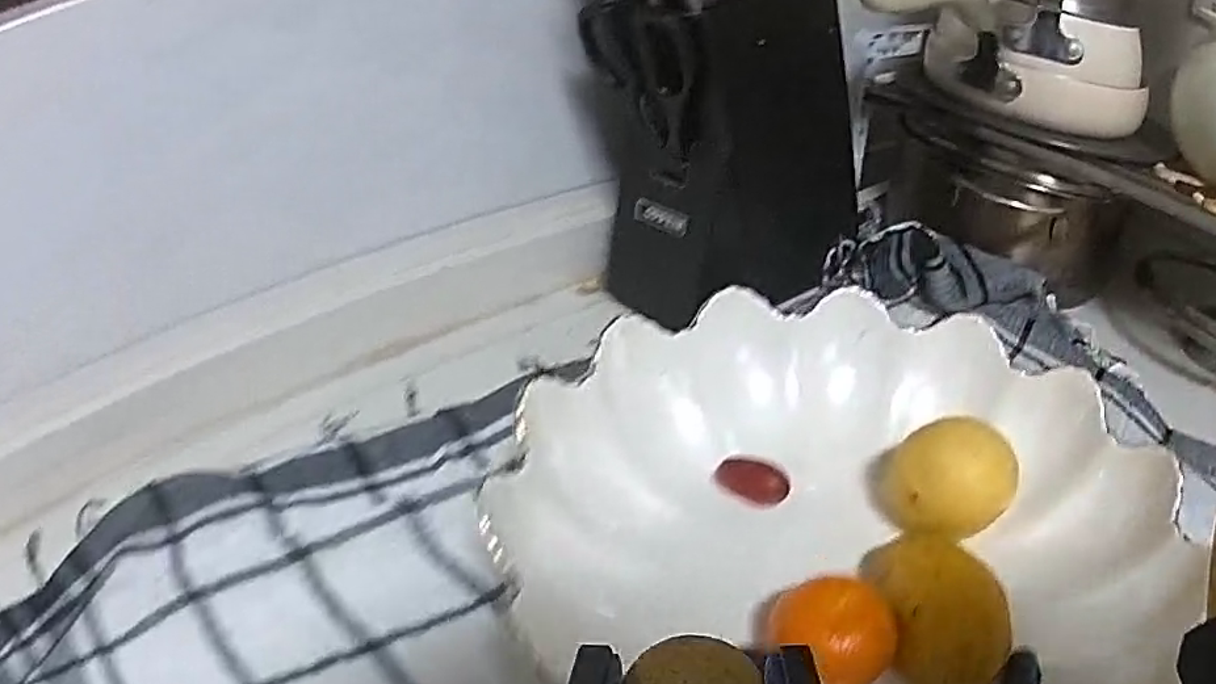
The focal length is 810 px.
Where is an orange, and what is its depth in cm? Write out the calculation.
Location: (843, 617)
Edges: (791, 589), (886, 667)
Apparent size = √((886 - 791)² + (667 - 589)²) = 123 px
True size ≈ 4.5 cm
Distance from the camera = focal length × true size / apparent size = 810 × 4.5 / 123 = 29.6 cm
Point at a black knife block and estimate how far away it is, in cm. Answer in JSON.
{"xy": [755, 202], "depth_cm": 45.7}
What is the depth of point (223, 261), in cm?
37.5
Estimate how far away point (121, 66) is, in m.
0.278
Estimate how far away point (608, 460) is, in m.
0.350
